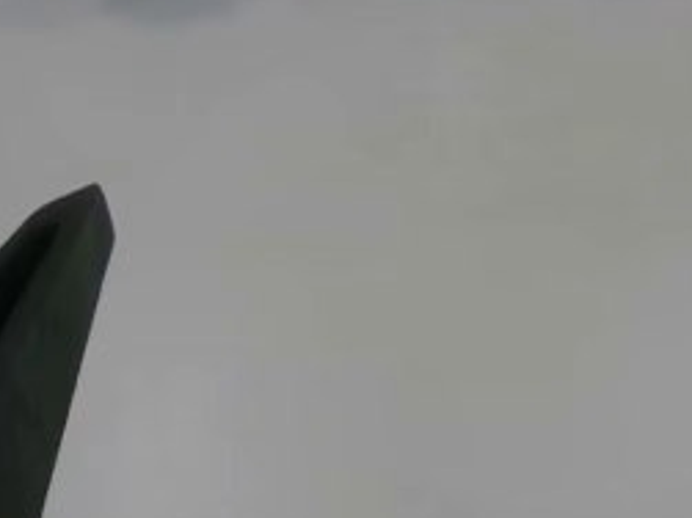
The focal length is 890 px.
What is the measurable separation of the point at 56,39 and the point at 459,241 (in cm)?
24.3

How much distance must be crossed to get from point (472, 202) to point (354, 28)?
14.4 cm

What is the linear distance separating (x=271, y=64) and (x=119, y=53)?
0.249 ft

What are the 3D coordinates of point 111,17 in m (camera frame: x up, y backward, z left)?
(0.124, -0.462, 0.120)

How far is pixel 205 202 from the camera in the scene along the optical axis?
1.156 ft

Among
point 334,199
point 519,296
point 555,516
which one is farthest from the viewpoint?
point 334,199

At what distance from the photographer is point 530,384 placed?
11.01 inches

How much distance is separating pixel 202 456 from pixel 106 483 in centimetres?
2.9

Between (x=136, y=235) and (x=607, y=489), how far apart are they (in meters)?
0.193

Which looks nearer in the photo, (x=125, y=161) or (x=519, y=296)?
(x=519, y=296)

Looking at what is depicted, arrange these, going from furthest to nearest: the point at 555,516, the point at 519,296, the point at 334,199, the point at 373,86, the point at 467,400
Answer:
the point at 373,86, the point at 334,199, the point at 519,296, the point at 467,400, the point at 555,516

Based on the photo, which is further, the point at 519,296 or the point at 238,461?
the point at 519,296

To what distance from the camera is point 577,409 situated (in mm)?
272

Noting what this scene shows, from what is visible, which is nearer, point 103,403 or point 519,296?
point 103,403

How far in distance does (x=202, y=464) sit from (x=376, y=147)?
0.528 feet

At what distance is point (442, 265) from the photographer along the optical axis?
319 millimetres

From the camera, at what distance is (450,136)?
37.4 centimetres

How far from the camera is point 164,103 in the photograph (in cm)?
40.4

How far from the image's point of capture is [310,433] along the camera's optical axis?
0.889 ft

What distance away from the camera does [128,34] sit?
44.9cm

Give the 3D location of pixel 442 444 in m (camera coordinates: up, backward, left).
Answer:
(-0.056, -0.265, -0.029)

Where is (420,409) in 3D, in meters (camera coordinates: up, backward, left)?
(-0.046, -0.275, -0.023)

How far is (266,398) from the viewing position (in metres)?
0.282
